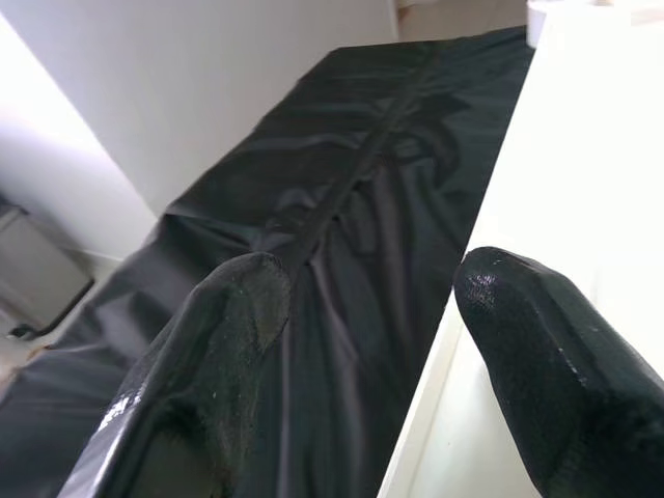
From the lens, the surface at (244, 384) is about 0.074 meters away.
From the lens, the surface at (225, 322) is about 0.068 meters away.
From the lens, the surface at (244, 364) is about 0.074 meters away.
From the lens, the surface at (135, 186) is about 0.792 meters away.
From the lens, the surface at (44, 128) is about 0.774 meters away.
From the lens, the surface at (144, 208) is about 0.817 meters away.
